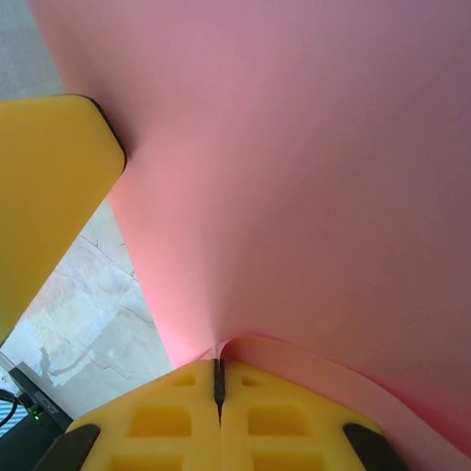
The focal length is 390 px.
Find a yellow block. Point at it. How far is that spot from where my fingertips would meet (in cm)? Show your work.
Where the fingertips would meet: at (220, 382), depth ≈ 9.3 cm
Yellow block: at (8, 177), depth ≈ 5.3 cm
Forward = object depth − fingertip depth = 5.3 − 9.3 = -4.0 cm
Right of the fingertips ≈ -3.0 cm
Down from the fingertips ≈ -4.3 cm
Total distance = √(forward² + right² + down²) = √((-4.0)² + (-3.0)² + (-4.3)²) = 6.6 cm
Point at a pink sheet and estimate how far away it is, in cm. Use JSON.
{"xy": [322, 195], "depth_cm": 5.0}
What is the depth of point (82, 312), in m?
0.15
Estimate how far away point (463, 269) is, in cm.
4.3
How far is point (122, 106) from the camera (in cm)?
6.9
